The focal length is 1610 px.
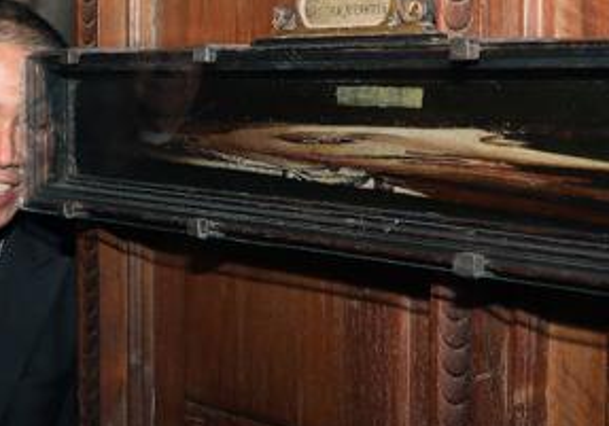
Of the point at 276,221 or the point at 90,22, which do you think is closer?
the point at 276,221

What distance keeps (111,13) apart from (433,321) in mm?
709

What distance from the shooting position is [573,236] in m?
1.43

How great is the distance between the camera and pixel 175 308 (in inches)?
85.7

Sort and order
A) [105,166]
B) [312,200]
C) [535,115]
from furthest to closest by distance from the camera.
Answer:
[105,166] → [312,200] → [535,115]

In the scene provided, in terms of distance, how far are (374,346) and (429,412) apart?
16 cm

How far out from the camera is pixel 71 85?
2.12 meters

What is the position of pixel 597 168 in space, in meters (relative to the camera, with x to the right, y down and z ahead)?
(0.25, -0.04, 1.41)

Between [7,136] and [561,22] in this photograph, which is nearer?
[561,22]

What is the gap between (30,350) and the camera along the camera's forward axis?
8.29ft

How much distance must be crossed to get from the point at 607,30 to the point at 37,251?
47.0 inches

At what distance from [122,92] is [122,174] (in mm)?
103

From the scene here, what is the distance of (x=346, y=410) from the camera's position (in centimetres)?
188

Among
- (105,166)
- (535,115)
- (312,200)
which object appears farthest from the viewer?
(105,166)

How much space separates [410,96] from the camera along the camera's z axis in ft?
5.22

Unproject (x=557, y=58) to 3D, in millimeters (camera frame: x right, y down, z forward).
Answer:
(220, -135, 1428)

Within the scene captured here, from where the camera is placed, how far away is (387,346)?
1.82 metres

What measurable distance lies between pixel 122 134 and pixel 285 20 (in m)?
0.31

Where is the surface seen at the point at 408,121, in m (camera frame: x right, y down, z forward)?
(0.10, -0.09, 1.60)

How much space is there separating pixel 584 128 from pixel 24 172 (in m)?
0.97

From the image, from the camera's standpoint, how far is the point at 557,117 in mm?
1442

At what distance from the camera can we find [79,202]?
2.07 m
